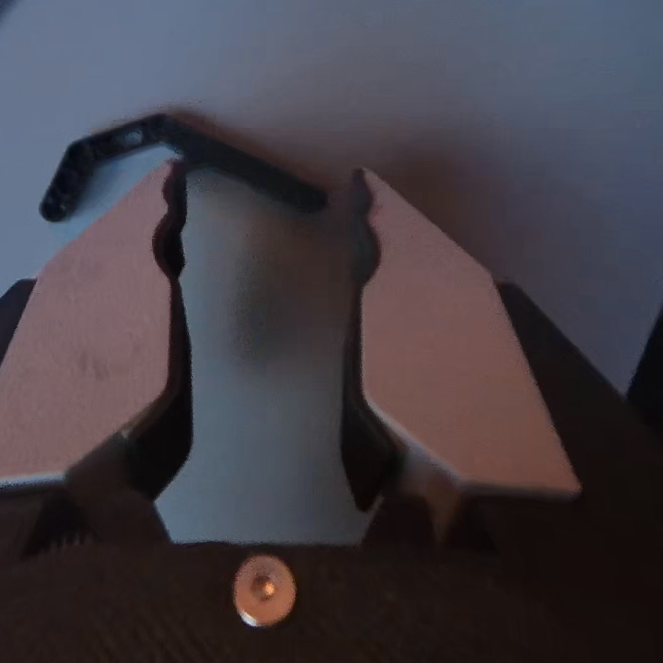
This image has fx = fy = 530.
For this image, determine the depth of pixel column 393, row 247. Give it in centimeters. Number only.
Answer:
10.2
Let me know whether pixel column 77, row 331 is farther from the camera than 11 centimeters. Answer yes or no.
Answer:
No.
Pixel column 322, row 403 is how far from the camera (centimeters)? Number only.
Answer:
17.1
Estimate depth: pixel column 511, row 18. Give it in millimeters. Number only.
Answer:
171
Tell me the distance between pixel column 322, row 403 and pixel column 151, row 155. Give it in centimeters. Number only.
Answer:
9.1
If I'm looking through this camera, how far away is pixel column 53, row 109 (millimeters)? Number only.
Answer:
129
